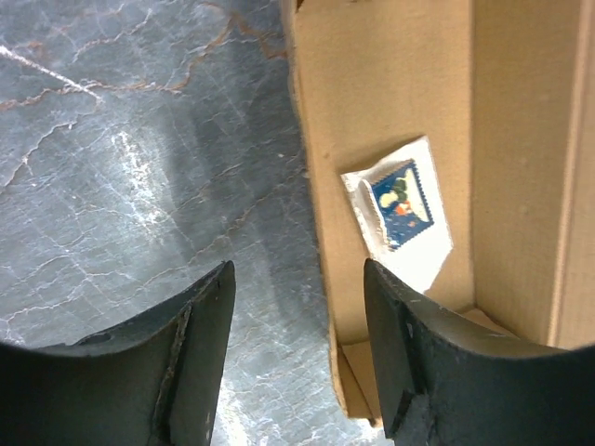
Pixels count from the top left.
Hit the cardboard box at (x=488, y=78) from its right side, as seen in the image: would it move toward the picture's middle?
yes
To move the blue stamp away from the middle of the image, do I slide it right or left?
right
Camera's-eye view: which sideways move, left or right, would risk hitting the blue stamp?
right
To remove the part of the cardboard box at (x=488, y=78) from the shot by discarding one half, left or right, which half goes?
right
